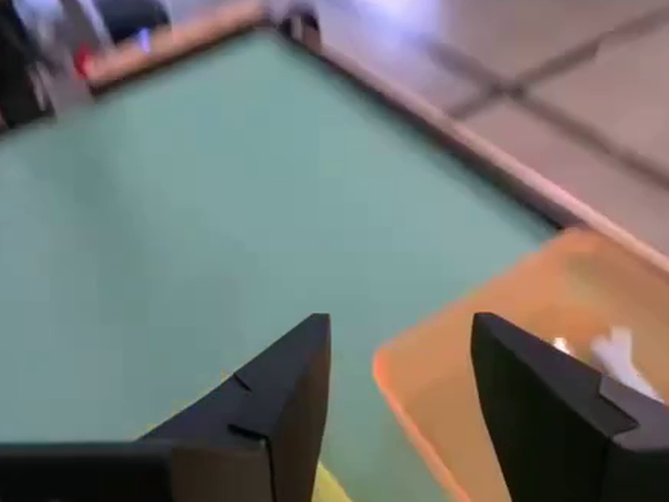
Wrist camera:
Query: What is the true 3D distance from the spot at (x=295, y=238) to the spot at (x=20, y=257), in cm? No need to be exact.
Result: Around 31 cm.
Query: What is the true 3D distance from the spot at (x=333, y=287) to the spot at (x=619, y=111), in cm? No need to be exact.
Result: Around 201 cm.
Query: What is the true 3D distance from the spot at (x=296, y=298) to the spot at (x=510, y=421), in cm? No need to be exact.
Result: Around 37 cm.
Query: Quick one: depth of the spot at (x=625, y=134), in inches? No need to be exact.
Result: Around 73 in.
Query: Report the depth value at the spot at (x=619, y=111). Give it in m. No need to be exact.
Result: Around 1.97 m.
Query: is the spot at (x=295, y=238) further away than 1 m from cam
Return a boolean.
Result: False
